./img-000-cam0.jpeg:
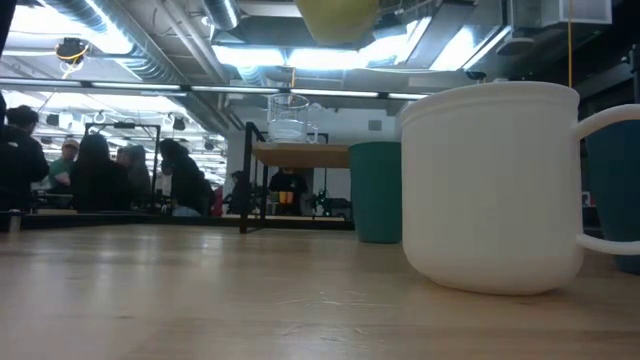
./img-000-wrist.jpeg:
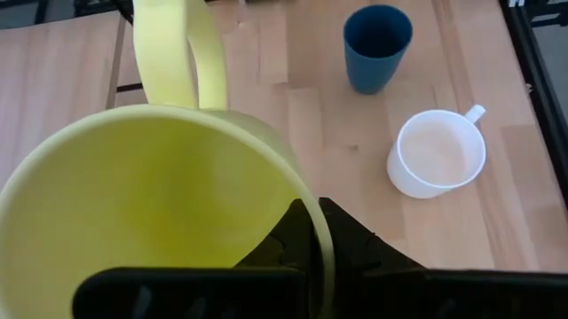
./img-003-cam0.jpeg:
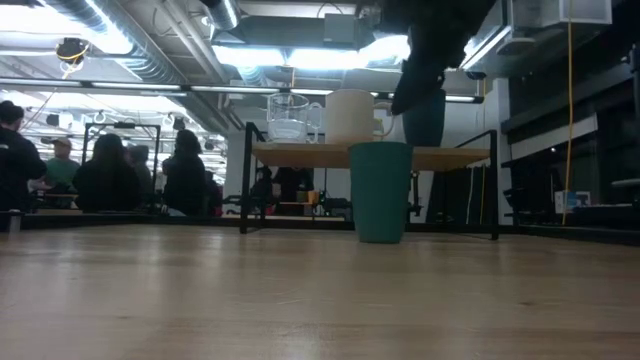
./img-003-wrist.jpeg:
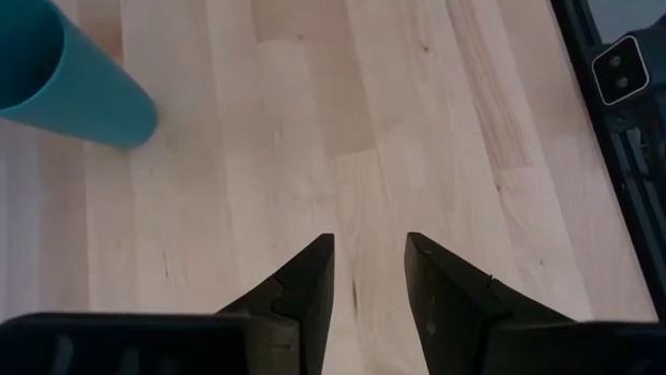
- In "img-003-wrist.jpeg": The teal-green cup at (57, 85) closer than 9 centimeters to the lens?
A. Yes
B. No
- B
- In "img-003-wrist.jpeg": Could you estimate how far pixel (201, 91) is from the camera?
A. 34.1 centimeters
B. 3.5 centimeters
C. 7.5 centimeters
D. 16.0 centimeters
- A
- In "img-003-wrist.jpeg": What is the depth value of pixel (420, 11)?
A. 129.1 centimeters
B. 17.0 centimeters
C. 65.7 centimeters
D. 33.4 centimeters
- D
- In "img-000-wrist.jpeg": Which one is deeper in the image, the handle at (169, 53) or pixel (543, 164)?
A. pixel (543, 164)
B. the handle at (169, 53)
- A
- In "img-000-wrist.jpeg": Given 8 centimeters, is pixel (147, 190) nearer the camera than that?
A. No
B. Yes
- A
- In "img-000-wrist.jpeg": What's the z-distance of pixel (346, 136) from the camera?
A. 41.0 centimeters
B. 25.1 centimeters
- A
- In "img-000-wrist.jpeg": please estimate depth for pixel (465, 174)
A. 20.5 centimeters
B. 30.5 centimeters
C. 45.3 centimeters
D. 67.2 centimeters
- B
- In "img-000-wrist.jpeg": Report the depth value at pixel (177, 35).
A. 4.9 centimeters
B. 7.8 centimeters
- B
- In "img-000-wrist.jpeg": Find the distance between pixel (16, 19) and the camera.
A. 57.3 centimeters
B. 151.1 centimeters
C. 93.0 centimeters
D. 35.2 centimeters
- A
